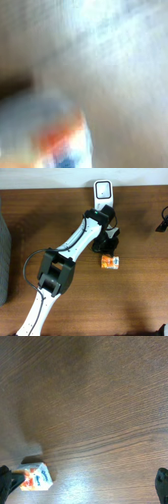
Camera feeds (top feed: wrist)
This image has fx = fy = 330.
[INFO] point-to-point distance the point at column 51, row 66–the point at column 102, row 99 (cm): 3.7
[INFO] the point at column 55, row 124 depth (cm): 10.8
[INFO] the point at column 47, row 20 z distance from camera (cm): 10.8
[INFO] camera-to-point at column 121, row 14 distance (cm): 12.9
